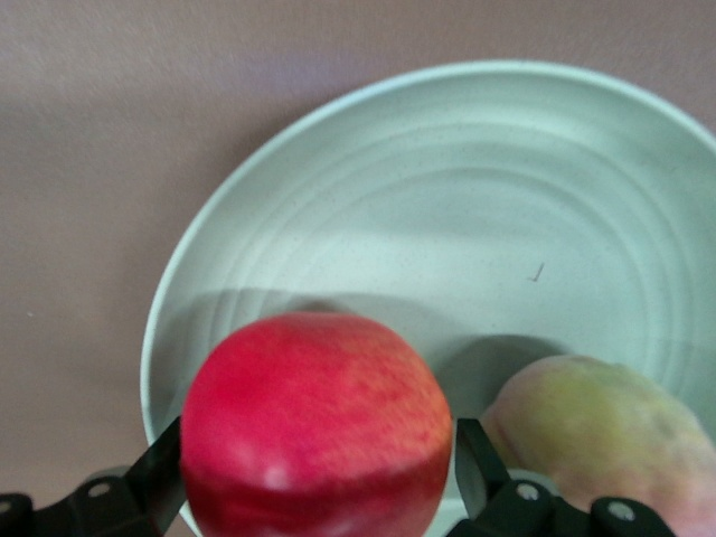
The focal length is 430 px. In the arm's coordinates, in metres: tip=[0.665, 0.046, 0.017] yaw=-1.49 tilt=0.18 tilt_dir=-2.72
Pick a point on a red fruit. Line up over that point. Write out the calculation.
Red fruit: at (318, 425)
Going straight down, the gripper lands at: (331, 407)
Error right in the image ~ -0.002 m
Error up in the image ~ 0.036 m (measured in the arm's xy plane; from this camera angle, the point appears below the landing spot)
Image right, in the arm's axes = (cos(yaw), sin(yaw)) = (cos(-1.49), sin(-1.49)) = (0.081, -0.997)
Image up, in the arm's axes = (-sin(yaw), cos(yaw)) = (0.997, 0.081)
Move = error right * image right + error up * image up = -0.002 * (0.081, -0.997) + 0.036 * (0.997, 0.081) = (0.036, 0.005) m
New position = tip + move = (0.665, 0.046) + (0.036, 0.005) = (0.701, 0.051) m
Length of the move = sqrt(0.036**2 + 0.005**2) = 0.036 m
Already lined up (within 0.02 m)? 0.036 >= 0.02, so no
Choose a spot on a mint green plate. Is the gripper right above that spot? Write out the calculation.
Mint green plate: at (449, 212)
Going straight down, the gripper lands at: (331, 407)
Error right in the image ~ 0.044 m
Error up in the image ~ 0.080 m
Image right, in the arm's axes = (cos(yaw), sin(yaw)) = (cos(-1.49), sin(-1.49)) = (0.081, -0.997)
Image up, in the arm's axes = (-sin(yaw), cos(yaw)) = (0.997, 0.081)
Move = error right * image right + error up * image up = 0.044 * (0.081, -0.997) + 0.080 * (0.997, 0.081) = (0.083, -0.037) m
New position = tip + move = (0.665, 0.046) + (0.083, -0.037) = (0.748, 0.009) m
Length of the move = sqrt(0.083**2 + (-0.037)**2) = 0.091 m
Lined up (within 0.02 m)? 0.091 >= 0.02, so no
